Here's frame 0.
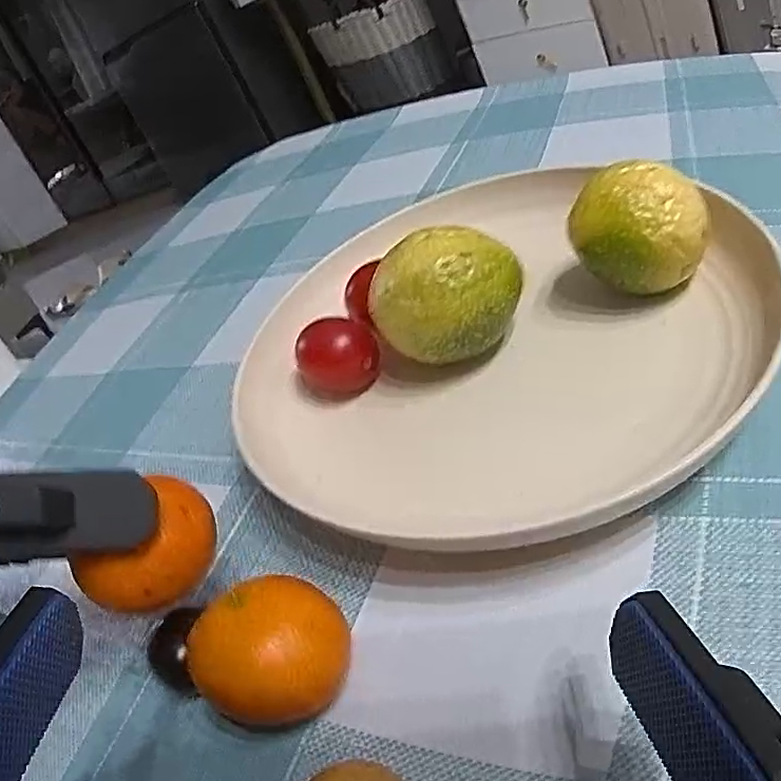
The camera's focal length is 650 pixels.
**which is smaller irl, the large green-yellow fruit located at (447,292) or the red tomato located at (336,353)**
The red tomato.

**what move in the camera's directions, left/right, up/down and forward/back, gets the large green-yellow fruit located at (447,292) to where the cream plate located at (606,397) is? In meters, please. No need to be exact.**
0.05 meters to the right, 0.03 meters down, 0.01 meters back.

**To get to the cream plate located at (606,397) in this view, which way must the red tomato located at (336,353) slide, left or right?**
Right.

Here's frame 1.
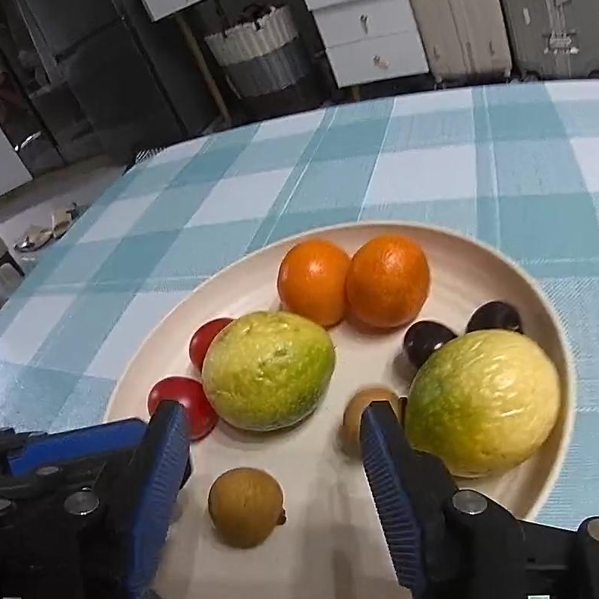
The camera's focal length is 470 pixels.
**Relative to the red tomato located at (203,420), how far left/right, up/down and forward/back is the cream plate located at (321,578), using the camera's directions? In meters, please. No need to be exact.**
0.05 meters to the right, 0.04 meters down, 0.06 meters back.

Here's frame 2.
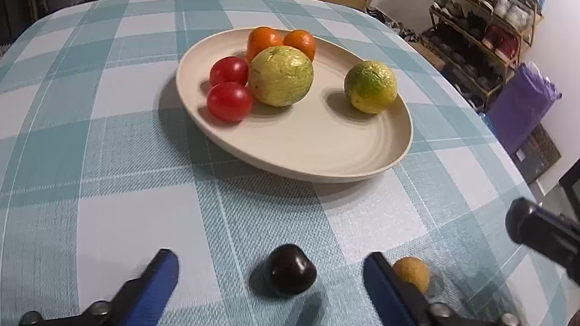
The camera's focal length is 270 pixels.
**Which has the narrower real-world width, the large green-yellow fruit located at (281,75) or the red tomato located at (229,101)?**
The red tomato.

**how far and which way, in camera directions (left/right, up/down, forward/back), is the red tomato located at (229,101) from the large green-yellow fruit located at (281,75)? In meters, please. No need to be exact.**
0.04 meters to the left, 0.02 meters down, 0.00 meters back.

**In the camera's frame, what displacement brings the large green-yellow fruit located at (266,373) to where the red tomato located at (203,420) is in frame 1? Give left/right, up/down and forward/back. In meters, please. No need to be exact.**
0.03 meters to the left, 0.03 meters down, 0.03 meters forward.

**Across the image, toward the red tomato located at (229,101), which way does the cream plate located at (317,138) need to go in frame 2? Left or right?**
Left.

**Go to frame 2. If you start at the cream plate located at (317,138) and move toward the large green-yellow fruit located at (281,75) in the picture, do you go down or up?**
Up.

